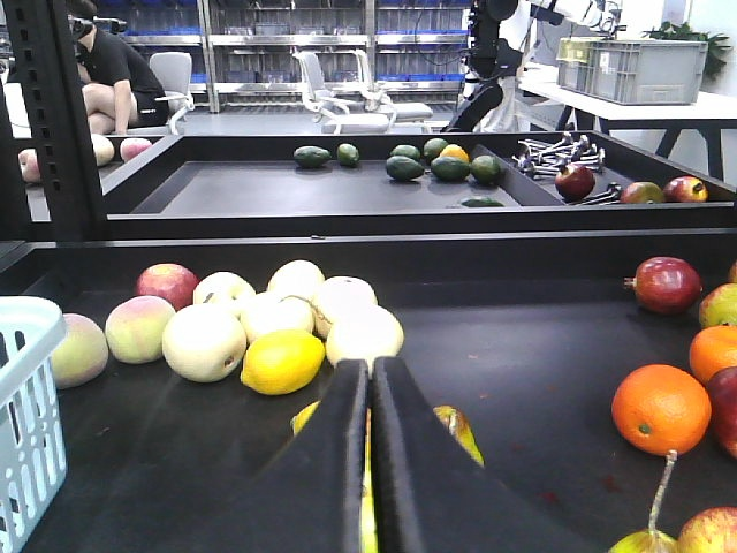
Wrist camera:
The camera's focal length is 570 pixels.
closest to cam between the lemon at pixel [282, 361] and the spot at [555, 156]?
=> lemon at pixel [282, 361]
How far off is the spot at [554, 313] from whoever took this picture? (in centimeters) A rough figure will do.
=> 76
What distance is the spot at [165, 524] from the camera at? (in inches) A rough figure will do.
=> 18
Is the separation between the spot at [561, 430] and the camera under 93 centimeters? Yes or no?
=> Yes
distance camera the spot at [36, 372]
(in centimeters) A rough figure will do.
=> 42
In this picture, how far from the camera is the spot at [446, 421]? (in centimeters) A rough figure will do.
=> 43
